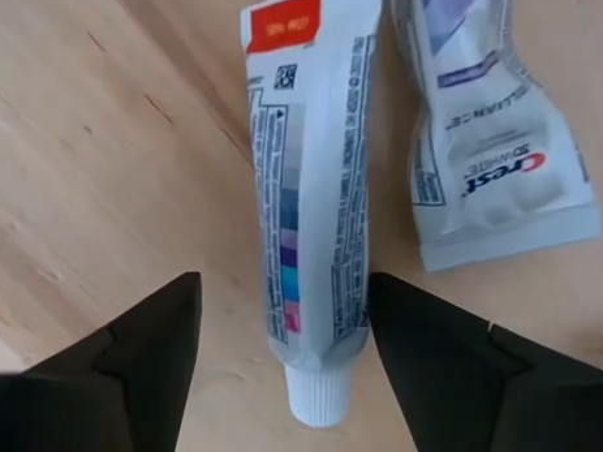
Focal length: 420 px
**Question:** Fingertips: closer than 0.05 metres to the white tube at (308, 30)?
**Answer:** no

